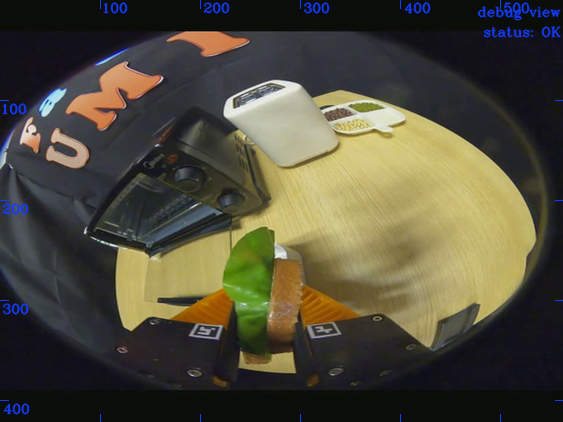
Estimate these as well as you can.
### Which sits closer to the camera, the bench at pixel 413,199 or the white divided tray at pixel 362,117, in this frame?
the bench

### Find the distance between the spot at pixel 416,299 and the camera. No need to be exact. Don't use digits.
five inches

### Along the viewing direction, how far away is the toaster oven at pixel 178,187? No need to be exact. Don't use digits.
eight inches

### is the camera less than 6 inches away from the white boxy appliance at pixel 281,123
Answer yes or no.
no

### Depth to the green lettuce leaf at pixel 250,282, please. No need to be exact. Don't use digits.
four inches

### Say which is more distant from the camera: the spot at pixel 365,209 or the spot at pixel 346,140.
the spot at pixel 346,140

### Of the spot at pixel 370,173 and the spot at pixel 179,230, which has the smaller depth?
the spot at pixel 370,173

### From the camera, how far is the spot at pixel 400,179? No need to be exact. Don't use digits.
eight inches

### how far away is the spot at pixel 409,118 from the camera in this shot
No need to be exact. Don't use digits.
nine inches

